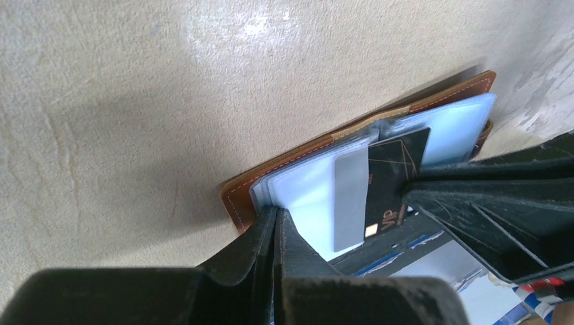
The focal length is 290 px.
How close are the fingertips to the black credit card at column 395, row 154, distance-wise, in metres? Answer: 0.069m.
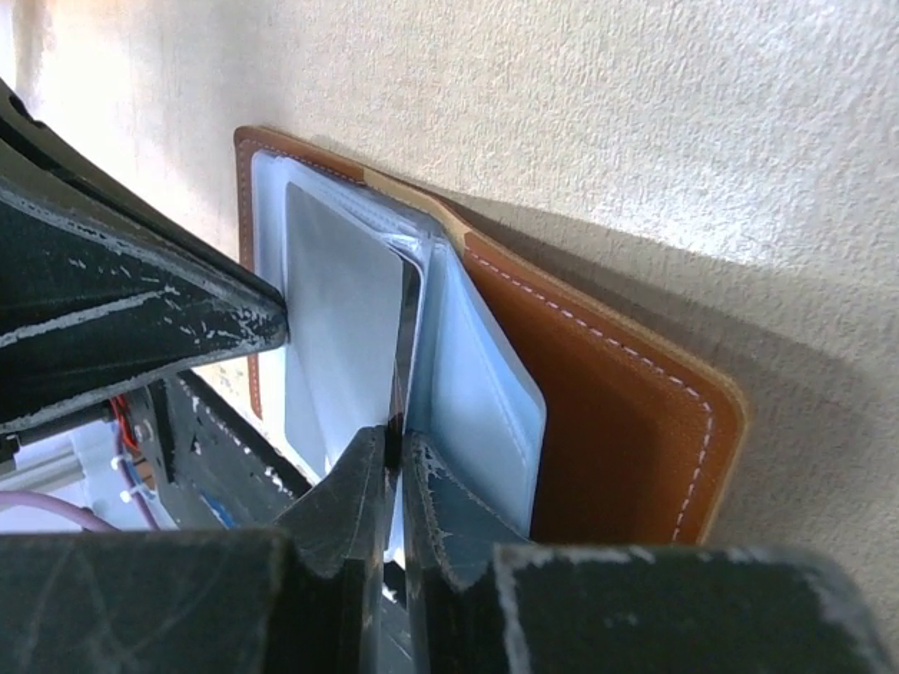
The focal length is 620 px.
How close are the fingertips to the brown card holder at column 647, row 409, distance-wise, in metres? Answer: 0.065m.
